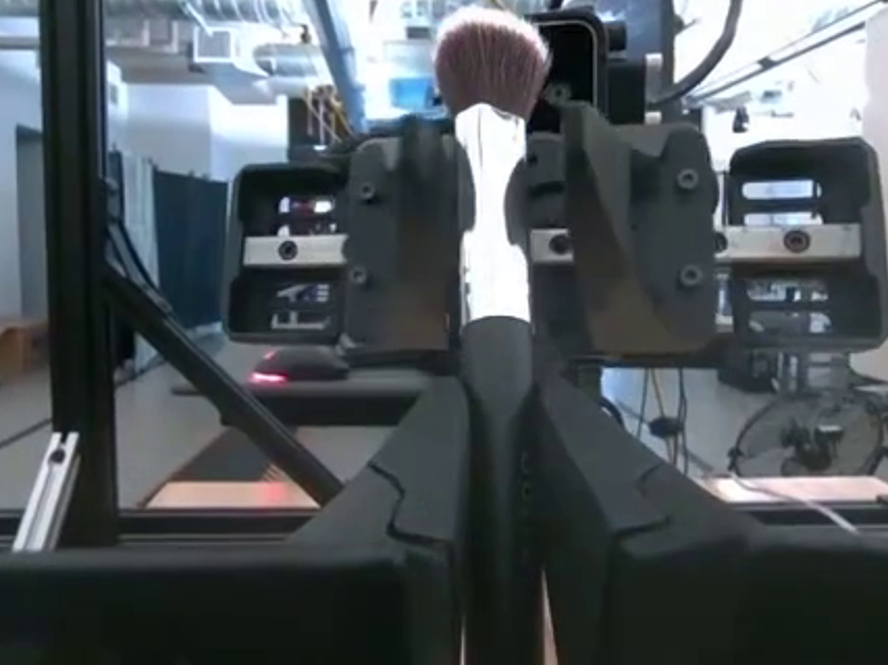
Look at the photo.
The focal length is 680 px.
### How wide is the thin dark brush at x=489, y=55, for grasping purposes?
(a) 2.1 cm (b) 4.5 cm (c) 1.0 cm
(a) 2.1 cm

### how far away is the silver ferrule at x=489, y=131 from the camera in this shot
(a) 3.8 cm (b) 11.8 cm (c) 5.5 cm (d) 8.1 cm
(b) 11.8 cm

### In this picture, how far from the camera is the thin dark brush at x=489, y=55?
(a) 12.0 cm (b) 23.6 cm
(a) 12.0 cm

